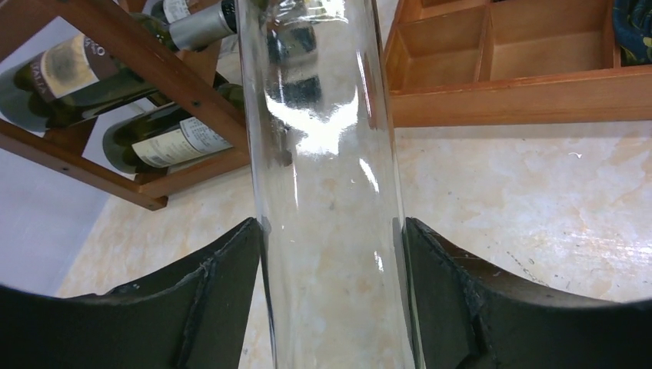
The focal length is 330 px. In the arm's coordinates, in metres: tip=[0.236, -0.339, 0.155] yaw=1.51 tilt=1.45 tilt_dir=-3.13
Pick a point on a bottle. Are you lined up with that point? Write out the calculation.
Bottle: at (73, 84)
Where the gripper would land if lowered straight down: (331, 227)
Gap right in the image ≈ -0.255 m
Gap up in the image ≈ 0.185 m
Image right, in the arm's axes = (cos(yaw), sin(yaw)) = (cos(1.51), sin(1.51)) = (0.061, 0.998)
Image up, in the arm's axes = (-sin(yaw), cos(yaw)) = (-0.998, 0.061)
Move = gap right · image right + gap up · image up = -0.255 · (0.061, 0.998) + 0.185 · (-0.998, 0.061) = (-0.200, -0.243) m
Goal = tip + move = (0.236, -0.339) + (-0.200, -0.243) = (0.036, -0.582) m
Distance to move = √((-0.200)² + (-0.243)²) = 0.315 m
Lined up (within 0.02 m)? 0.315 ≥ 0.02, so no
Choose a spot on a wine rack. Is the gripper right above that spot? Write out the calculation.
Wine rack: at (180, 73)
Where the gripper would land if lowered straight down: (331, 227)
Gap right in the image ≈ -0.128 m
Gap up in the image ≈ 0.156 m
Image right, in the arm's axes = (cos(yaw), sin(yaw)) = (cos(1.51), sin(1.51)) = (0.061, 0.998)
Image up, in the arm's axes = (-sin(yaw), cos(yaw)) = (-0.998, 0.061)
Move = gap right · image right + gap up · image up = -0.128 · (0.061, 0.998) + 0.156 · (-0.998, 0.061) = (-0.163, -0.118) m
Goal = tip + move = (0.236, -0.339) + (-0.163, -0.118) = (0.073, -0.457) m
Distance to move = √((-0.163)² + (-0.118)²) = 0.201 m
Lined up (within 0.02 m)? 0.201 ≥ 0.02, so no
